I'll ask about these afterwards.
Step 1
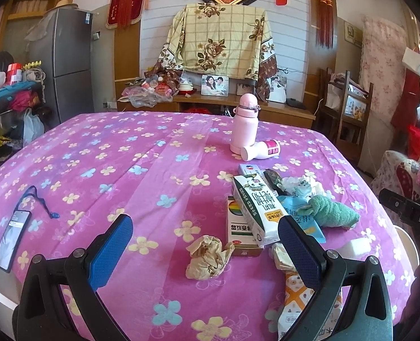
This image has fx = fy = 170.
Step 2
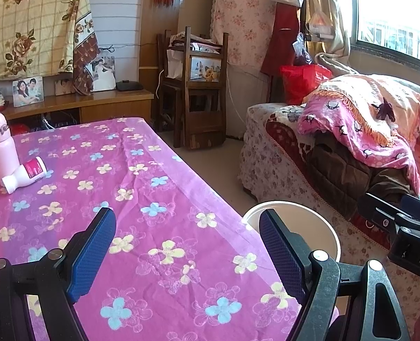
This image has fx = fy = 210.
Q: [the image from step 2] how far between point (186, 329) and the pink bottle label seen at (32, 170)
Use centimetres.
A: Around 42.3 centimetres
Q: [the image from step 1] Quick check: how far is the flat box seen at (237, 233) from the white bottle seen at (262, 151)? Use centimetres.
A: Around 27.3 centimetres
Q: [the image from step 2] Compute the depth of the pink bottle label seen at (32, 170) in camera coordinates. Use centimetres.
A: Around 34.1 centimetres
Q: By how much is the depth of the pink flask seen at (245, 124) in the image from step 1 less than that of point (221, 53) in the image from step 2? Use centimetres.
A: 105.3 centimetres
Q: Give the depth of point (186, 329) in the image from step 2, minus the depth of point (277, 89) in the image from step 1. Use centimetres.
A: -131.3 centimetres
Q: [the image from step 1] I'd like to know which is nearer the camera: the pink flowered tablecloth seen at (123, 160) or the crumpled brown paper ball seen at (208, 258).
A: The crumpled brown paper ball
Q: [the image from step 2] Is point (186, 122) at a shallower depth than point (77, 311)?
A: No
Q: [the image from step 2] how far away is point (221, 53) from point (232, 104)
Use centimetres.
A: Around 43.8 centimetres
